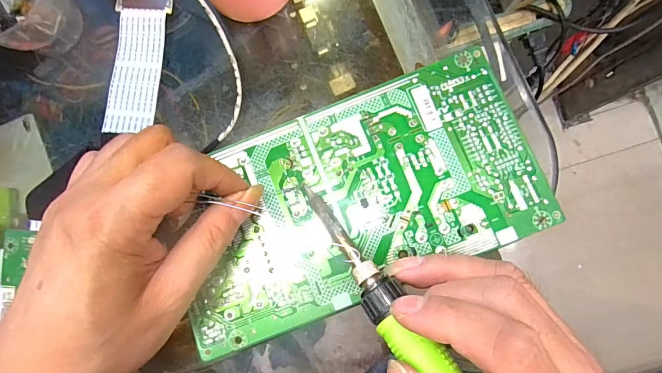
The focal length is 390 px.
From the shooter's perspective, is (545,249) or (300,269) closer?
(300,269)

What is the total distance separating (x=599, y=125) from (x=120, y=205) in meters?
1.275

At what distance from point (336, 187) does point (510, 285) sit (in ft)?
0.341

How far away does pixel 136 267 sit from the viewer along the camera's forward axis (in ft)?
0.547

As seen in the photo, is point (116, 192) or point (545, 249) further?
point (545, 249)

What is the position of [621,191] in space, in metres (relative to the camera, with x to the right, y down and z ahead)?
(0.801, 0.014, 1.087)

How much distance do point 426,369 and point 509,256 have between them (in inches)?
40.96

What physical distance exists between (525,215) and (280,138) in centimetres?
14.6

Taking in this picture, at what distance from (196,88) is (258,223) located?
0.106 m

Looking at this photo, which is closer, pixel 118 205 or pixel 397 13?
pixel 118 205

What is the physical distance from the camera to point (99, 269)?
0.154 m

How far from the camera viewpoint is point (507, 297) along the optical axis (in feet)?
0.506

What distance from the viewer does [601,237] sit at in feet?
3.527

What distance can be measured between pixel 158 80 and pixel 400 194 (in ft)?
0.584

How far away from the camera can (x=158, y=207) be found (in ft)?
0.549

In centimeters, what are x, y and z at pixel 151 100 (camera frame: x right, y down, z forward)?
(-12.1, -5.8, 25.7)

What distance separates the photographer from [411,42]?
0.259 metres

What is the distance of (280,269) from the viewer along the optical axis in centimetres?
21.8

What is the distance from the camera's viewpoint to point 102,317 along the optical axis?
15.6 centimetres

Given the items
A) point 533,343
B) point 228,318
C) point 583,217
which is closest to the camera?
point 533,343

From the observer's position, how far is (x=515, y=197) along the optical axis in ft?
0.717

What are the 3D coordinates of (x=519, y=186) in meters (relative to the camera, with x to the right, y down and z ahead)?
(0.106, 0.000, 0.220)

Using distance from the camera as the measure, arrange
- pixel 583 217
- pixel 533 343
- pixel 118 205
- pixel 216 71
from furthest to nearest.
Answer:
1. pixel 583 217
2. pixel 216 71
3. pixel 118 205
4. pixel 533 343
